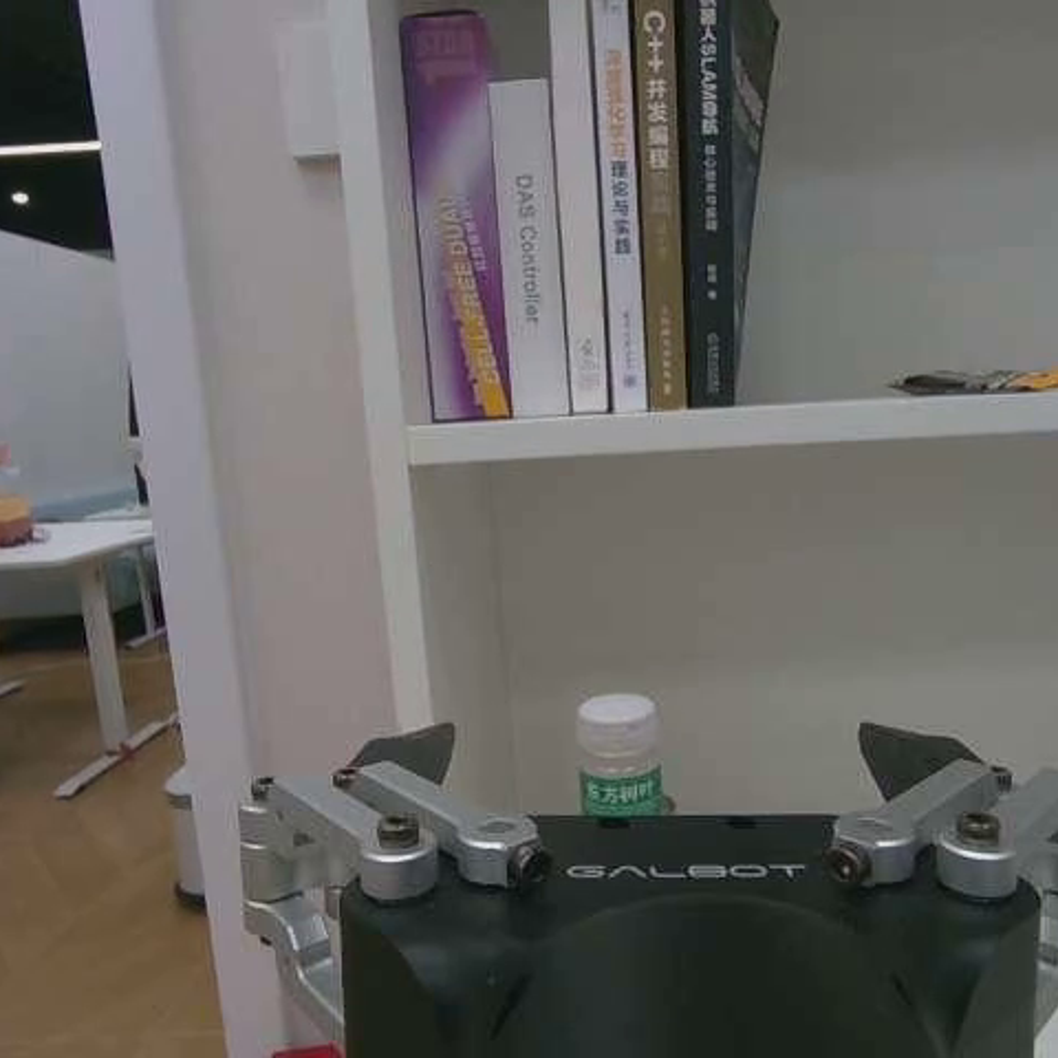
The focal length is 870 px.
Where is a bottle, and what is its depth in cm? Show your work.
Position in the image: (618, 726)
Edge pixels: (581, 757), (658, 754)
Size in pixels = √((658 - 581)² + (757 - 754)²) = 77 px
True size ≈ 3.8 cm
Depth = focal length × true size / size in pixels = 870 × 3.8 / 77 = 42.9 cm
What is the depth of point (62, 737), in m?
3.072
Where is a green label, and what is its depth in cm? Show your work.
Position in the image: (633, 794)
Edge pixels: (583, 796), (660, 791)
Size in pixels = √((660 - 583)² + (796 - 791)²) = 77 px
True size ≈ 3.8 cm
Depth = focal length × true size / size in pixels = 870 × 3.8 / 77 = 42.9 cm
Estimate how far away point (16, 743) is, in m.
3.060
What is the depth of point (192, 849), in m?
1.957
